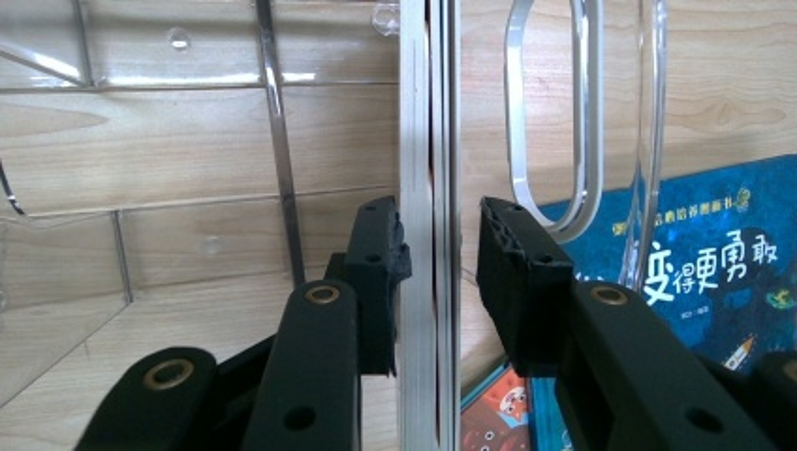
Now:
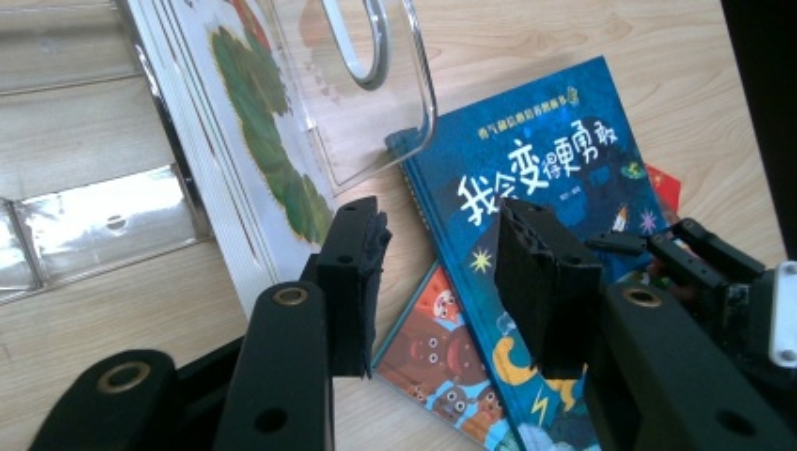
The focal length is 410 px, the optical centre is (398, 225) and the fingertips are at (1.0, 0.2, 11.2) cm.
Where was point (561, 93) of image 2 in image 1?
[729, 193]
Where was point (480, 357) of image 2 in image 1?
out of view
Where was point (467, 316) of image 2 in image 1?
[533, 418]
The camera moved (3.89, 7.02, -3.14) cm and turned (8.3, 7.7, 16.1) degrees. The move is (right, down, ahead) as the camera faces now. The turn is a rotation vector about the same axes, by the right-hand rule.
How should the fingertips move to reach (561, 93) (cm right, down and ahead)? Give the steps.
Same point in image 1: (729, 193)
Lens distortion: small
Without the rotation = (729, 193) rotated by (-8.3, -7.7, -16.1) degrees = (632, 178)
Disparity in y = 178 − 93 = 85 px
Pixels from centre = 178 − 225 = -47 px
Depth = (focal length × move down − pixels from centre × move ahead) ÷ disparity = (410 × 7.02 − (-47) × (-3.14)) ÷ 85 = (2878.2 − 147.58) ÷ 85 = 2730.62 ÷ 85 = 32.1 cm
Right of the camera ≈ 12.9 cm
Down from the camera ≈ -10.5 cm
Offset = (right, down, depth) − fingertips = (12.9, -10.5, 32.1) − (1.0, 0.2, 11.2) = (11.9, -10.7, 20.9) cm
Between the fingers? no
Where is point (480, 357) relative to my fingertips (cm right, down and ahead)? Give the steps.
Same point in image 1: out of view, so can't triangulate
Estimated depth ≈ 27.8 cm
Right of the camera = (x − centre x) × depth ÷ focal length = (480 − 398) × 27.8 ÷ 410 = 5.6 cm
Down from the camera = (y − centre y) × depth ÷ focal length = (357 − 225) × 27.8 ÷ 410 = 9.0 cm
Offset = (right, down, depth) − fingertips = (5.6, 9.0, 27.8) − (1.0, 0.2, 11.2) = (4.6, 8.8, 16.6) cm
Between the fingers? no
